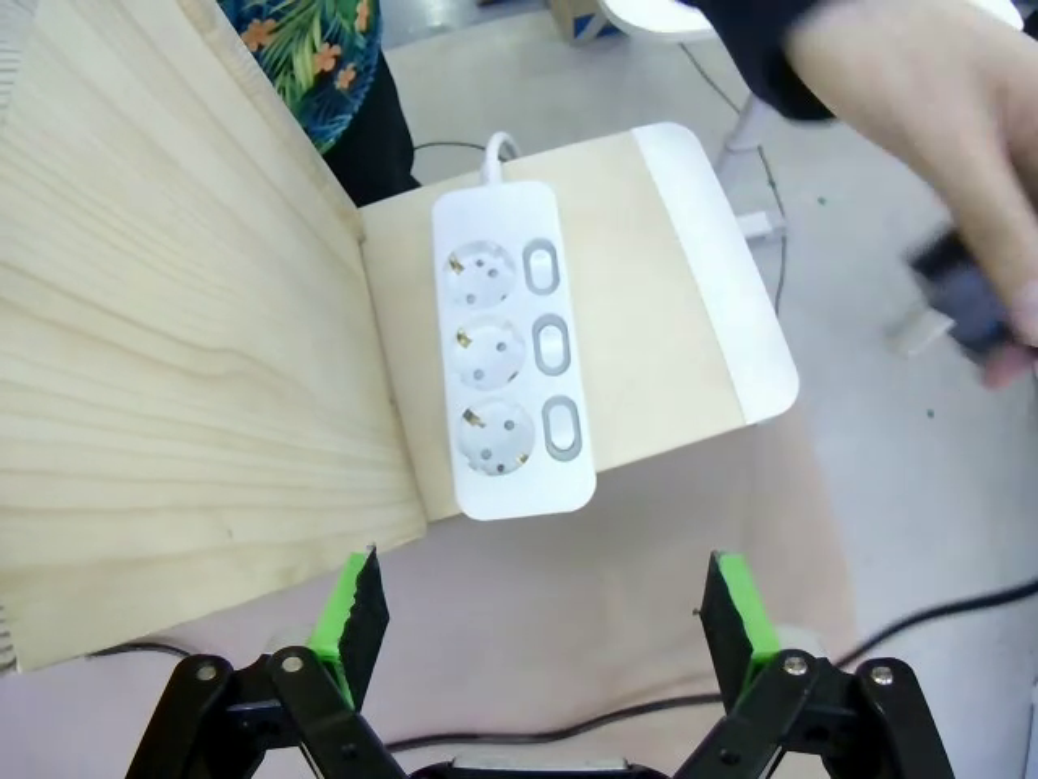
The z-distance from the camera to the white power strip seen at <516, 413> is 29 centimeters.
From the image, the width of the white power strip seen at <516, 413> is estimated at 7 centimeters.
